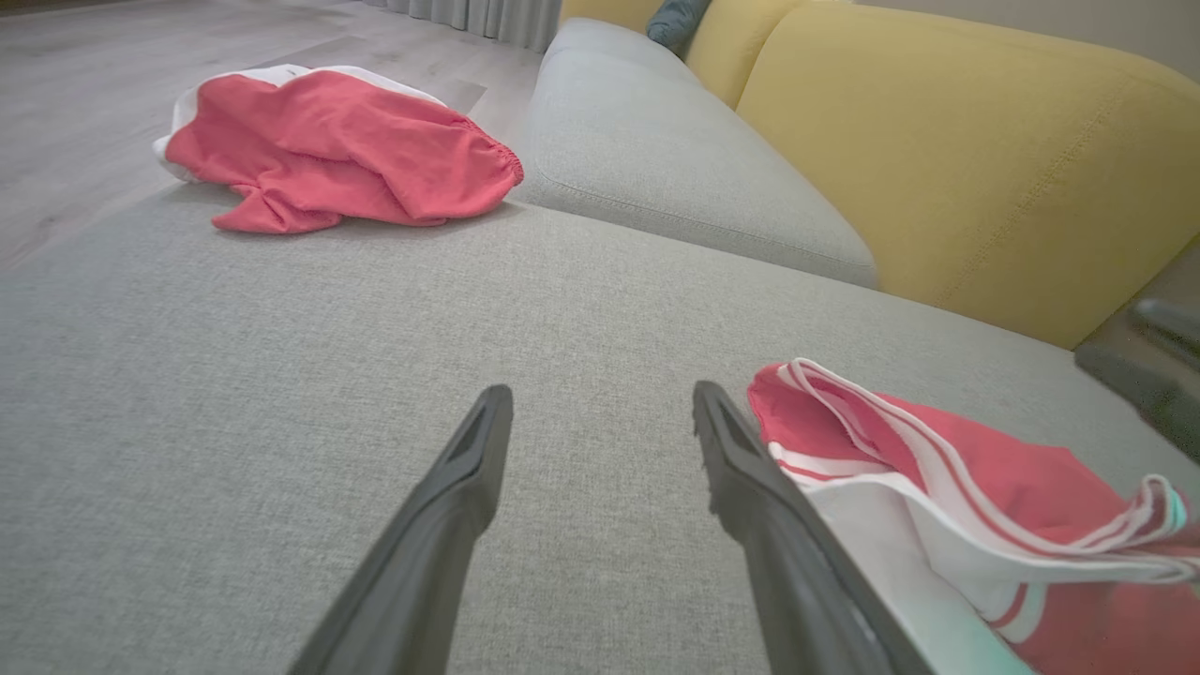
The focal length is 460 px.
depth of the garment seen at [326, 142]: 11.2 inches
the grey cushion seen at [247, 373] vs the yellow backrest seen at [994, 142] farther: The yellow backrest
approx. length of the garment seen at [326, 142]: 8.6 inches
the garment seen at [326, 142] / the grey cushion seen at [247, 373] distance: 6.8 inches
